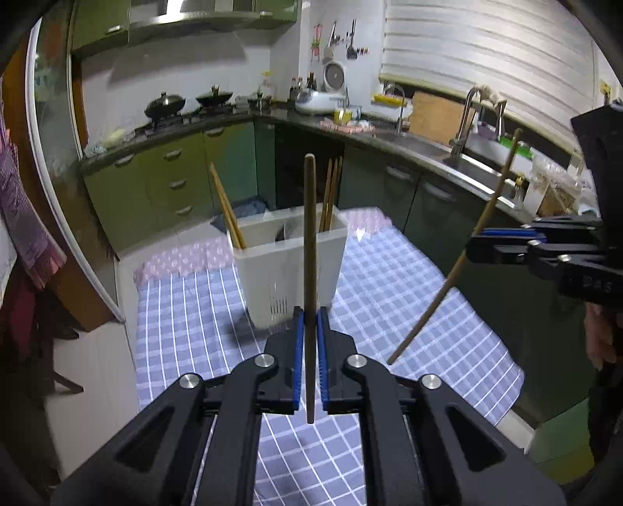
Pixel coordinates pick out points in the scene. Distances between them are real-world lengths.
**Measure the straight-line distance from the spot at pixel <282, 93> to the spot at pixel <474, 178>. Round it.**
The real-world distance between the spot at pixel <282, 93> and the spot at pixel <474, 178> is approximately 182 cm.

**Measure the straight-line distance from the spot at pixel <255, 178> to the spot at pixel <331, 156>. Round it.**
The real-world distance between the spot at pixel <255, 178> and the spot at pixel <331, 156> is approximately 92 cm.

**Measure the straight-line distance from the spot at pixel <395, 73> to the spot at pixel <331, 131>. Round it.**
The real-world distance between the spot at pixel <395, 73> and the spot at pixel <331, 131> is approximately 77 cm.

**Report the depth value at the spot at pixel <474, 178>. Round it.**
The distance from the camera to the spot at pixel <474, 178> is 72 cm.

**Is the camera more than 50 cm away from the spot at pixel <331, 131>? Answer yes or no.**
yes

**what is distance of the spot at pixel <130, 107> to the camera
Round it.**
The camera is separated from the spot at pixel <130, 107> by 120 cm.

